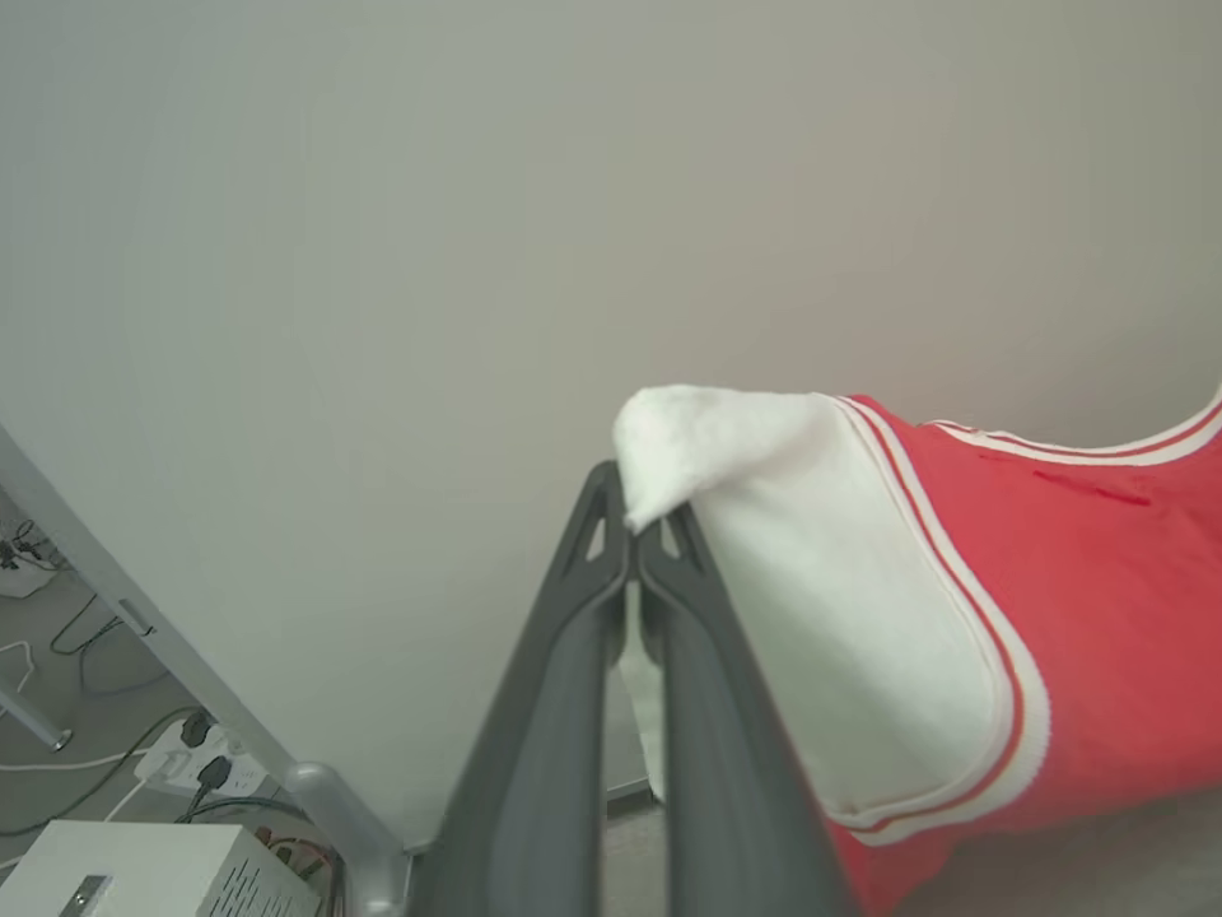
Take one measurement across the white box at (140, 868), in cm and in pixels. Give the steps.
Actual size: about 26.2 cm
Endpoints: (14, 868), (290, 868)
Size in pixels = 290 - 14 = 276 px
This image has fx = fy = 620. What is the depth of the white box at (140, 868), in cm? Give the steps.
Depth = focal length * actual size / size in pixels = 620 * 26.2 / 276 = 58.9 cm
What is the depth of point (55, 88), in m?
0.269
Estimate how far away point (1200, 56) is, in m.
0.329
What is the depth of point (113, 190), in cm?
29.2
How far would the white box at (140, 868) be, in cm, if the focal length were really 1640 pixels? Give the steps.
Depth = focal length * actual size / size in pixels = 1640 * 26.2 / 276 = 155.7 cm
